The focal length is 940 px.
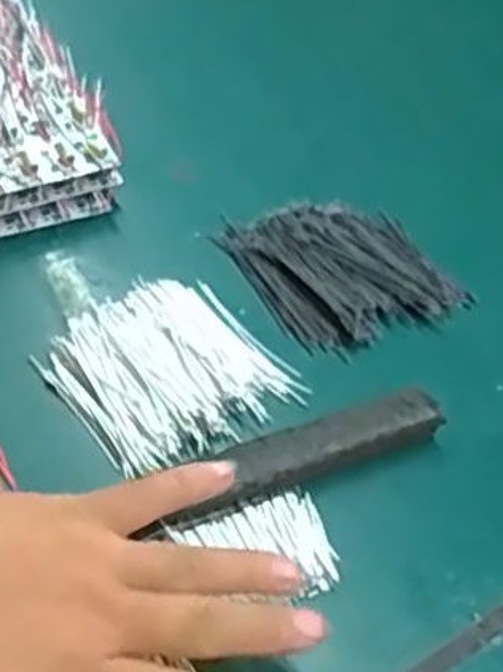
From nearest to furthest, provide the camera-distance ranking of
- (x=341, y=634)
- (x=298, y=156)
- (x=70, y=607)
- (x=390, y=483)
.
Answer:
(x=70, y=607)
(x=341, y=634)
(x=390, y=483)
(x=298, y=156)

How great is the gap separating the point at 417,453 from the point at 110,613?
7.28 inches

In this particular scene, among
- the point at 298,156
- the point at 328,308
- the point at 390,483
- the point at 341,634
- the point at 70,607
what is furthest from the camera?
the point at 298,156

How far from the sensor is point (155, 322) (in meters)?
0.484

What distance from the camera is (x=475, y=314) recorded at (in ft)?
1.763

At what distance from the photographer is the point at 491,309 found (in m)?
0.546

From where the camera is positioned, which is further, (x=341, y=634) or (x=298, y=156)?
(x=298, y=156)

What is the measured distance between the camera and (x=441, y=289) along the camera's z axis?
545 millimetres

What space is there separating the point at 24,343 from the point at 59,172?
11.8 cm

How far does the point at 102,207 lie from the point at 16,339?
0.397 feet

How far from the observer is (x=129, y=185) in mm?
587

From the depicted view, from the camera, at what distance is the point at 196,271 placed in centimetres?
53.2

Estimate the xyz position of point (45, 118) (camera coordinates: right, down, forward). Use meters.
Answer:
(-0.126, -0.133, 0.563)

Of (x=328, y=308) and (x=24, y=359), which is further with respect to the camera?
(x=328, y=308)

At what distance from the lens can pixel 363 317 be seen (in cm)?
51.4

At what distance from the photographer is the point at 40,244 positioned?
535 mm

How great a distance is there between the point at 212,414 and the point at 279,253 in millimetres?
123

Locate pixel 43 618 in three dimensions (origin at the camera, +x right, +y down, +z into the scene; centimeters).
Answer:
(-7.2, 9.8, 32.1)

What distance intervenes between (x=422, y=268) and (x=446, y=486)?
5.80 inches

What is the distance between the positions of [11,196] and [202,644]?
0.950 ft

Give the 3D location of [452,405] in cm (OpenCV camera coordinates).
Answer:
(9.9, 3.4, 48.6)

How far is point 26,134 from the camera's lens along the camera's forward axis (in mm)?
552
